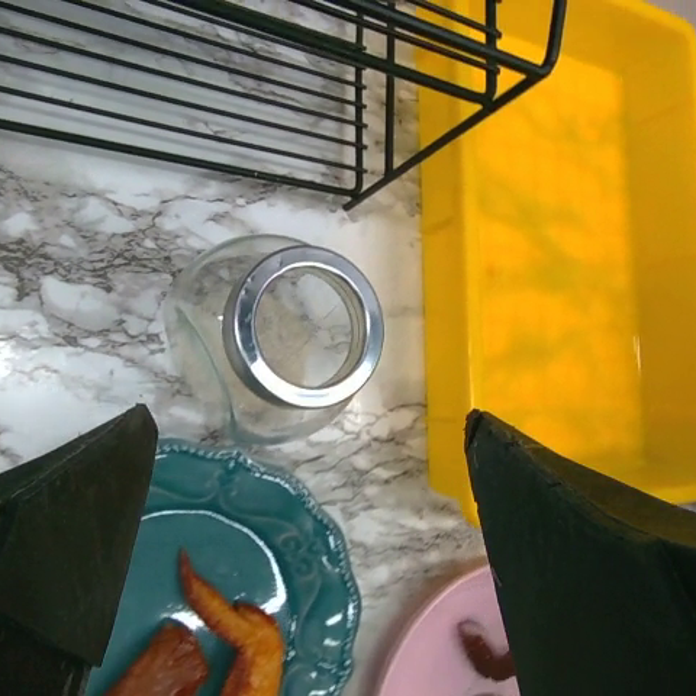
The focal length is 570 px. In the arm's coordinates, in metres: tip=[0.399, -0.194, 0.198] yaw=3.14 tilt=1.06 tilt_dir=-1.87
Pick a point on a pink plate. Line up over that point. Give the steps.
Pink plate: pixel (428, 663)
Going straight down, the gripper lands at: (164, 424)
Offset right in the picture ≈ 0.171 m
Offset up in the picture ≈ -0.155 m
Picture right, in the arm's axes = (cos(yaw), sin(yaw)) = (cos(3.14), sin(3.14)) = (-1.000, 0.002)
Picture up, in the arm's axes = (-sin(yaw), cos(yaw)) = (-0.002, -1.000)
Move = offset right * picture right + offset up * picture up = 0.171 * (-1.000, 0.002) + (-0.155) * (-0.002, -1.000) = (-0.171, 0.155) m
Target = tip + move = (0.399, -0.194) + (-0.171, 0.155) = (0.228, -0.039) m
Distance to move = sqrt((-0.171)^2 + 0.155^2) = 0.231 m
Lined up before the move (within 0.02 m)? 0.231 >= 0.02, so no
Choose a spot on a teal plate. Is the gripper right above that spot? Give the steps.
Teal plate: pixel (254, 529)
Going straight down, the gripper lands at: (164, 424)
Offset right in the picture ≈ 0.049 m
Offset up in the picture ≈ -0.058 m
Picture right, in the arm's axes = (cos(yaw), sin(yaw)) = (cos(3.14), sin(3.14)) = (-1.000, 0.002)
Picture up, in the arm's axes = (-sin(yaw), cos(yaw)) = (-0.002, -1.000)
Move = offset right * picture right + offset up * picture up = 0.049 * (-1.000, 0.002) + (-0.058) * (-0.002, -1.000) = (-0.049, 0.058) m
Target = tip + move = (0.399, -0.194) + (-0.049, 0.058) = (0.350, -0.136) m
Distance to move = sqrt((-0.049)^2 + 0.058^2) = 0.076 m
Lined up (within 0.02 m)? 0.076 >= 0.02, so no
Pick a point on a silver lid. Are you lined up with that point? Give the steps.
Silver lid: pixel (334, 268)
Going straight down, the gripper lands at: (164, 424)
Offset right in the picture ≈ 0.049 m
Offset up in the picture ≈ 0.066 m
Picture right, in the arm's axes = (cos(yaw), sin(yaw)) = (cos(3.14), sin(3.14)) = (-1.000, 0.002)
Picture up, in the arm's axes = (-sin(yaw), cos(yaw)) = (-0.002, -1.000)
Move = offset right * picture right + offset up * picture up = 0.049 * (-1.000, 0.002) + 0.066 * (-0.002, -1.000) = (-0.049, -0.066) m
Target = tip + move = (0.399, -0.194) + (-0.049, -0.066) = (0.350, -0.260) m
Distance to move = sqrt((-0.049)^2 + (-0.066)^2) = 0.082 m
Lined up (within 0.02 m)? 0.082 >= 0.02, so no
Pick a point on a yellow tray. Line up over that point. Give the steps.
Yellow tray: pixel (570, 260)
Going straight down, the gripper lands at: (164, 424)
Offset right in the picture ≈ 0.311 m
Offset up in the picture ≈ 0.128 m
Picture right, in the arm's axes = (cos(yaw), sin(yaw)) = (cos(3.14), sin(3.14)) = (-1.000, 0.002)
Picture up, in the arm's axes = (-sin(yaw), cos(yaw)) = (-0.002, -1.000)
Move = offset right * picture right + offset up * picture up = 0.311 * (-1.000, 0.002) + 0.128 * (-0.002, -1.000) = (-0.311, -0.127) m
Target = tip + move = (0.399, -0.194) + (-0.311, -0.127) = (0.088, -0.321) m
Distance to move = sqrt((-0.311)^2 + (-0.127)^2) = 0.336 m
Lined up before the move (within 0.02 m)? 0.336 >= 0.02, so no
